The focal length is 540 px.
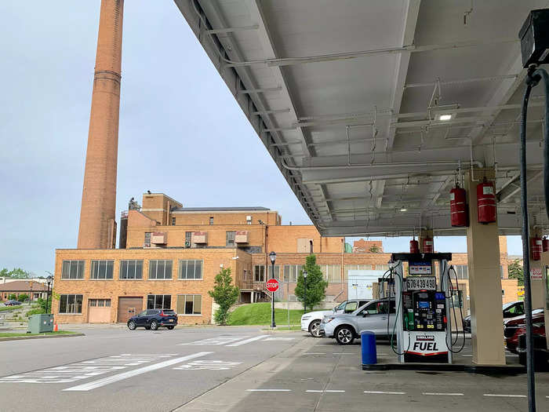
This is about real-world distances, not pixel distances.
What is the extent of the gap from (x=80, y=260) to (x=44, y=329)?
102 feet

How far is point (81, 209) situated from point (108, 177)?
5098 millimetres

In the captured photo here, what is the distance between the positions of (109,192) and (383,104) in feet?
185

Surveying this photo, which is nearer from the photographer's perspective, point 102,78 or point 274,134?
point 274,134

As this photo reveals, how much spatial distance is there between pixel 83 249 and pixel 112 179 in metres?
8.88

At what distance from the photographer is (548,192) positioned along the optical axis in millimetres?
2699

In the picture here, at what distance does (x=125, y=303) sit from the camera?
60312mm

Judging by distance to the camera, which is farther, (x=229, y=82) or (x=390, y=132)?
(x=390, y=132)

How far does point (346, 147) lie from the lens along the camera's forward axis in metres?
16.1

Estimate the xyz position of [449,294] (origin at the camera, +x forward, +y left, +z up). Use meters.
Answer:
(15.50, -5.04, -2.56)

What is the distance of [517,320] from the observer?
2044 cm

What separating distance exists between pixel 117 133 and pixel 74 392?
189 ft

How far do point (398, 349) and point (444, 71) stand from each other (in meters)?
7.89

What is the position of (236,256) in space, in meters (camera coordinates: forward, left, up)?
(61.41, 4.35, -5.74)

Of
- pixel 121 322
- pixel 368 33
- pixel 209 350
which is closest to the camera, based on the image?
pixel 368 33

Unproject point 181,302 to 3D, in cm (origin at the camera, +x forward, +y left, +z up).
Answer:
(5972, 1034, -1073)

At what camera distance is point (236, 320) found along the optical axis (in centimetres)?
5428

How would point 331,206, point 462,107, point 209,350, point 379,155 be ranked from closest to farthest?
1. point 462,107
2. point 379,155
3. point 209,350
4. point 331,206

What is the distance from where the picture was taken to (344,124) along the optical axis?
1359 cm

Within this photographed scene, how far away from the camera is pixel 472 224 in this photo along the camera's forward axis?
14188 millimetres

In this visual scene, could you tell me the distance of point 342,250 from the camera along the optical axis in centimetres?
7506

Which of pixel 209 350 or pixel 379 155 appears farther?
pixel 209 350

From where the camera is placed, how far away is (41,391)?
1112cm
